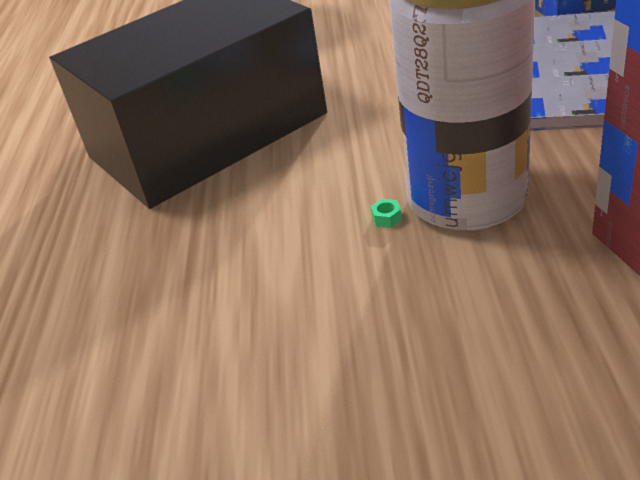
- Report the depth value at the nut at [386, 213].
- approximately 451 mm
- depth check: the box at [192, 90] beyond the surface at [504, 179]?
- yes
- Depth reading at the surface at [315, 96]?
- approximately 549 mm
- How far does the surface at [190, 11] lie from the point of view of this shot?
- approximately 536 mm
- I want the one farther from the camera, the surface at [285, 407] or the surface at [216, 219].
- the surface at [216, 219]
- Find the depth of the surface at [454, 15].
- approximately 357 mm
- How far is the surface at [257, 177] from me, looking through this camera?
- approximately 514 mm
